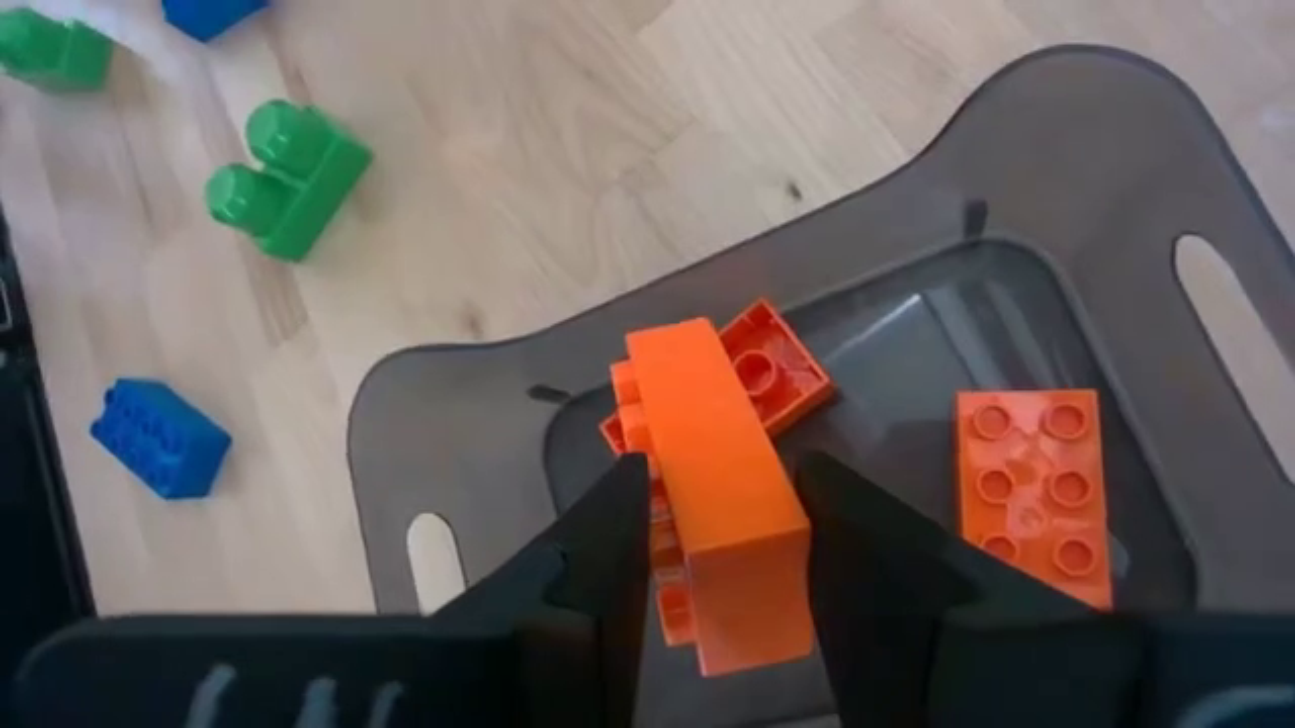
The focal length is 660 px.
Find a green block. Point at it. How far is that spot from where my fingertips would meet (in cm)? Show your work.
Where the fingertips would meet: pixel (713, 480), depth ≈ 10.9 cm
Green block: pixel (280, 201), depth ≈ 27.4 cm
Ahead = object depth - fingertip depth = 27.4 - 10.9 = 16.5 cm
Right of the fingertips ≈ -16.6 cm
Down from the fingertips ≈ -8.9 cm
Total distance = √(ahead² + right² + down²) = √(16.5² + (-16.6)² + (-8.9)²) = 25.0 cm
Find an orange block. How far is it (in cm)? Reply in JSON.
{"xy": [1032, 488], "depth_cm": 15.5}
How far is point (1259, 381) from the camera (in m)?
0.162
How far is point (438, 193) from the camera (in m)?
0.270
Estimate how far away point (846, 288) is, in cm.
20.2
